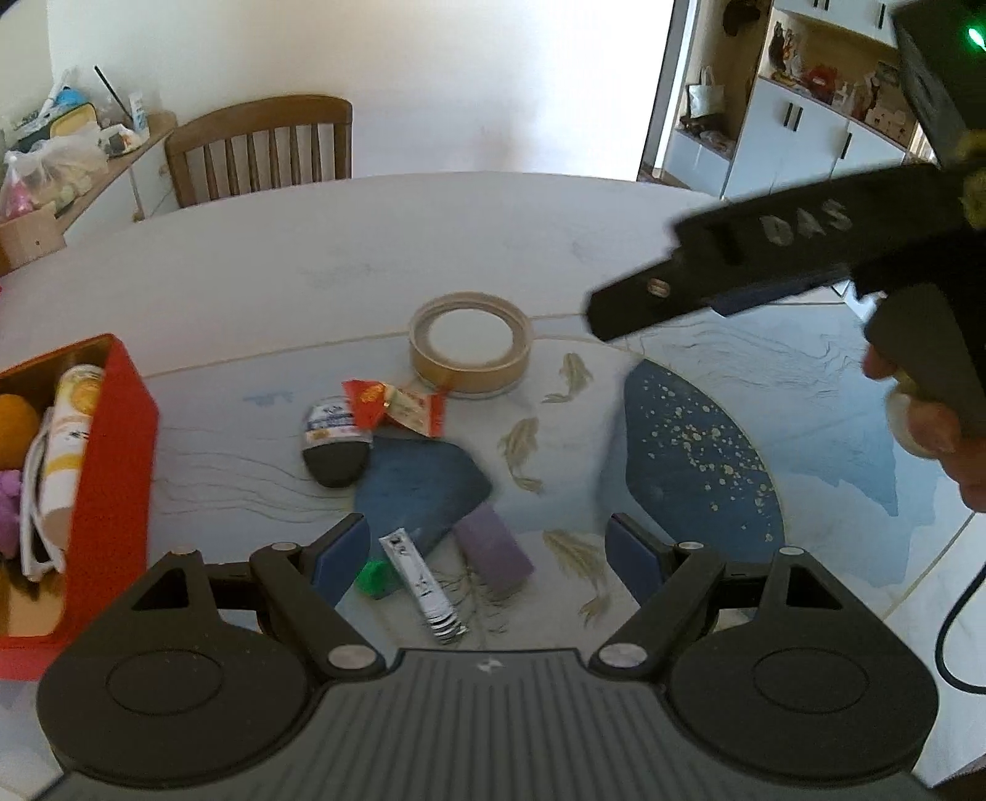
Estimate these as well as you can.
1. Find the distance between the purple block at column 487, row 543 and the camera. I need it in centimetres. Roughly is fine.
The z-distance from the camera to the purple block at column 487, row 543 is 20 centimetres.
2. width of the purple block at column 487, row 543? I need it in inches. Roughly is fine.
The real width of the purple block at column 487, row 543 is roughly 1 inch.
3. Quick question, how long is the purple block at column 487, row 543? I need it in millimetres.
The maximum extent of the purple block at column 487, row 543 is roughly 40 millimetres.
